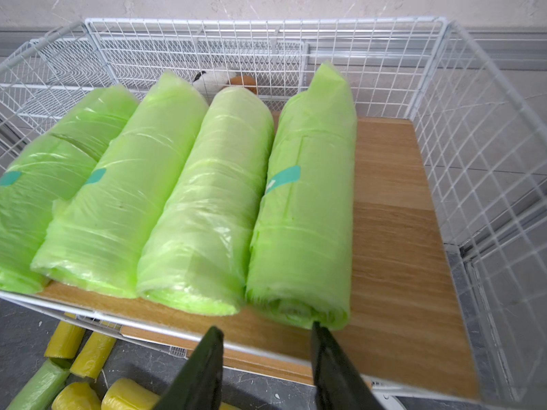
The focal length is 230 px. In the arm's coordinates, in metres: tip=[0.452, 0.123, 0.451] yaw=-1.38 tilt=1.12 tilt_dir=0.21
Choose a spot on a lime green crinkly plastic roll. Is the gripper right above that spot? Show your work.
Lime green crinkly plastic roll: at (299, 268)
Spot straight below the gripper: (273, 345)
Gap right in the image ≈ 0.011 m
Gap up in the image ≈ 0.017 m
Image right, in the arm's axes = (cos(yaw), sin(yaw)) = (cos(-1.38), sin(-1.38)) = (0.190, -0.982)
Image up, in the arm's axes = (-sin(yaw), cos(yaw)) = (0.982, 0.190)
Move = gap right × image right + gap up × image up = 0.011 × (0.190, -0.982) + 0.017 × (0.982, 0.190) = (0.019, -0.008) m
Goal = tip + move = (0.452, 0.123) + (0.019, -0.008) = (0.471, 0.115) m
Distance to move = √(0.019² + (-0.008)²) = 0.021 m
Lined up (within 0.02 m)? 0.021 ≥ 0.02, so no
